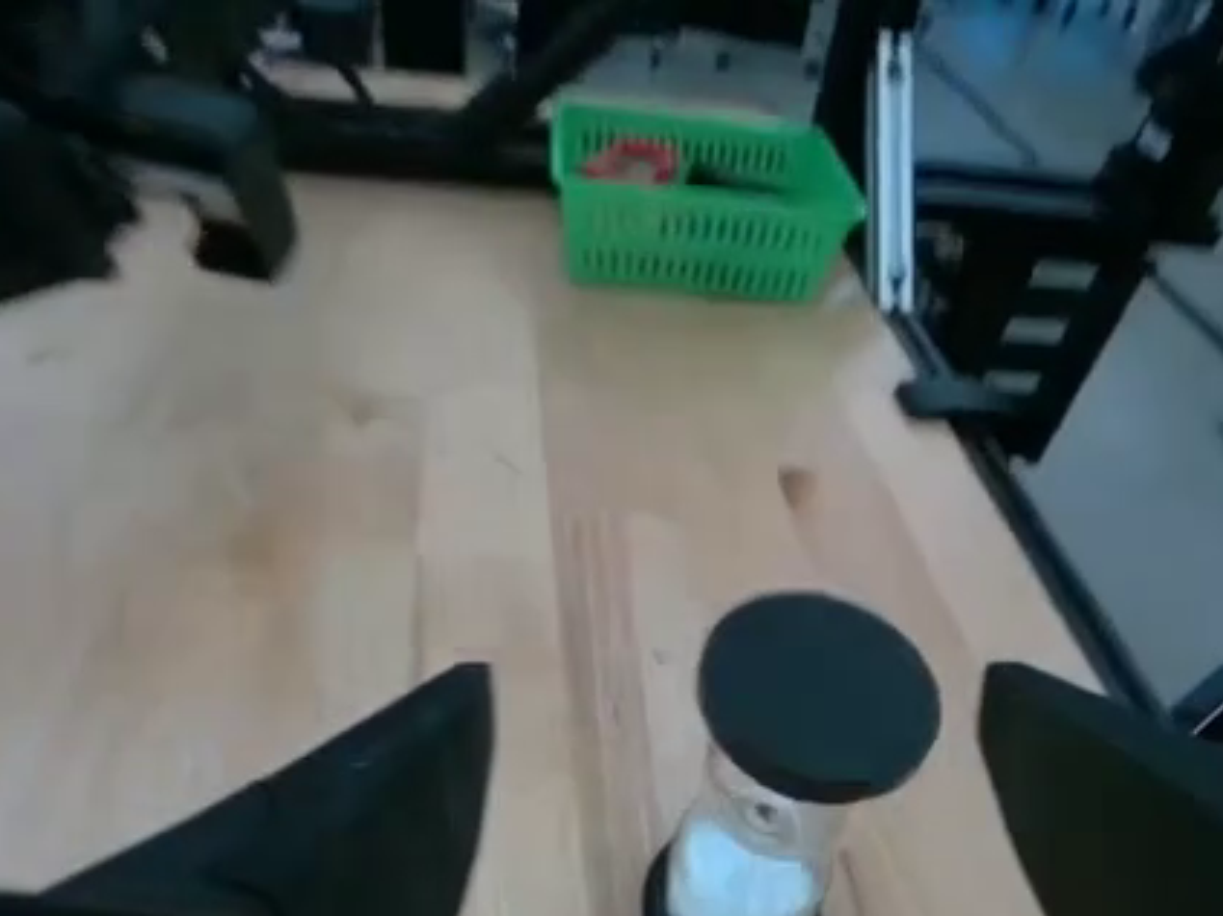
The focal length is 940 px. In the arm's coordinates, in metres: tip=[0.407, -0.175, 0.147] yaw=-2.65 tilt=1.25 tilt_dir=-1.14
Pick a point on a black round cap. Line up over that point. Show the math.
Black round cap: at (816, 683)
Where the gripper would land: below the image
Error right in the image ~ 0.030 m
Error up in the image ~ 0.045 m
Image right, in the arm's axes = (cos(yaw), sin(yaw)) = (cos(-2.65), sin(-2.65)) = (-0.882, -0.472)
Image up, in the arm's axes = (-sin(yaw), cos(yaw)) = (0.472, -0.882)
Move = error right * image right + error up * image up = 0.030 * (-0.882, -0.472) + 0.045 * (0.472, -0.882) = (-0.005, -0.054) m
New position = tip + move = (0.407, -0.175) + (-0.005, -0.054) = (0.402, -0.229) m
Distance to move = sqrt((-0.005)**2 + (-0.054)**2) = 0.054 m
Lined up to begin with (within 0.02 m)? 0.054 >= 0.02, so no
